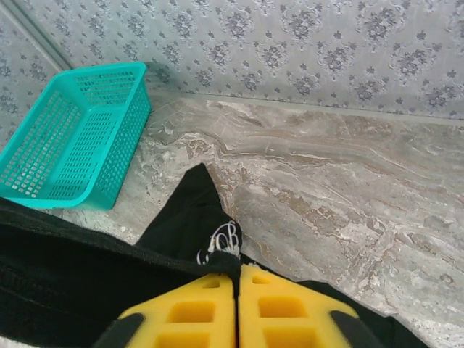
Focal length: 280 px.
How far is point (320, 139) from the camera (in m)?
0.528
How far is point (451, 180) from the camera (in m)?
0.432
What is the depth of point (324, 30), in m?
0.452
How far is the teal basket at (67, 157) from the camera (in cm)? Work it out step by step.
Physical span: about 25.4 cm
Opposite edges: (28, 113), (133, 153)
Apparent span = sqrt((133 - 28)^2 + (153 - 113)^2) = 112 px
Depth = focal length * physical span / apparent span = 280 * 25.4 / 112 = 63.5 cm
